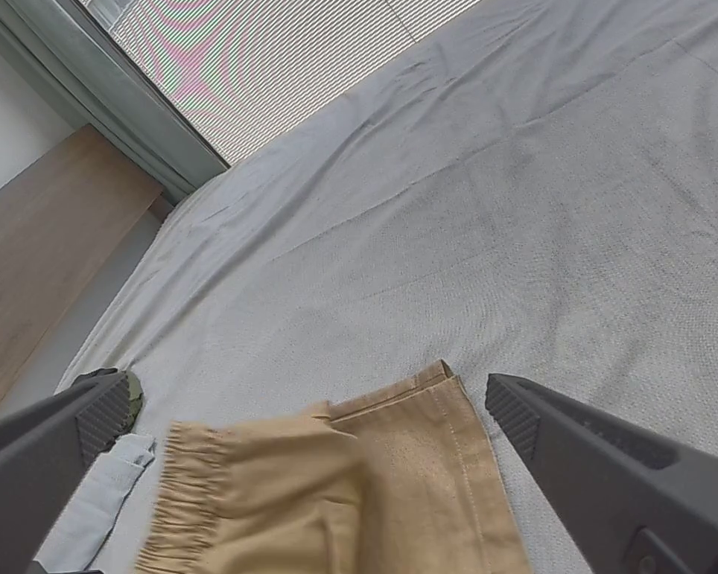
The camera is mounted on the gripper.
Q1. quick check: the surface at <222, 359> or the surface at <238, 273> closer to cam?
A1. The surface at <222, 359>.

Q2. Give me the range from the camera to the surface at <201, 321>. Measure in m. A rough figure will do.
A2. 0.58 metres.

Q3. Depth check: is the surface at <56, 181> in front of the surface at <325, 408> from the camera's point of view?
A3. No.

